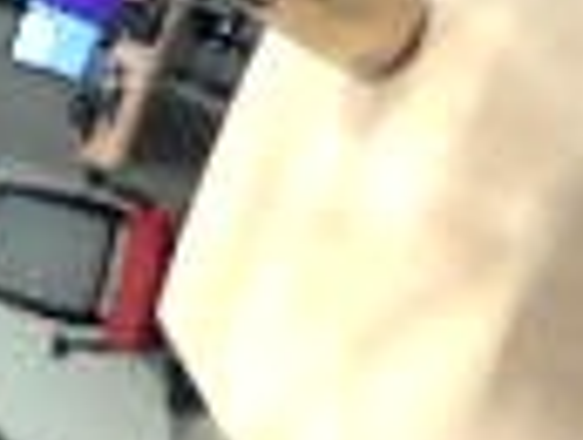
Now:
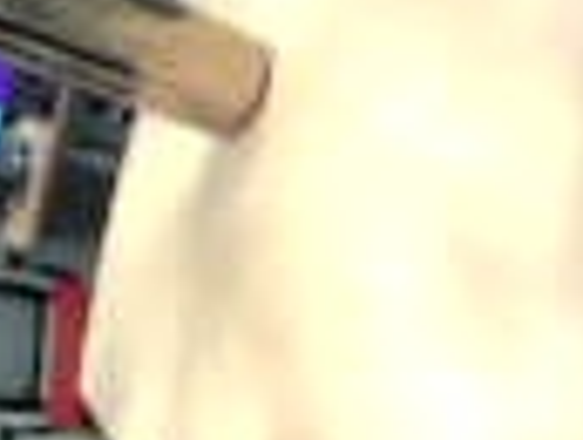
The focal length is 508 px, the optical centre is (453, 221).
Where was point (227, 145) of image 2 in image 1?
[366, 89]
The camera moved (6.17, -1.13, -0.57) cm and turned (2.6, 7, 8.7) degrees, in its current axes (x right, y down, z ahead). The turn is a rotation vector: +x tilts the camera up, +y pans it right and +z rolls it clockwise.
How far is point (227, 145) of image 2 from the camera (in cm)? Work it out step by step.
Same point in image 1: (366, 89)
Lens distortion: too large to triangulate
Depth by eye ≈ 44.2 cm
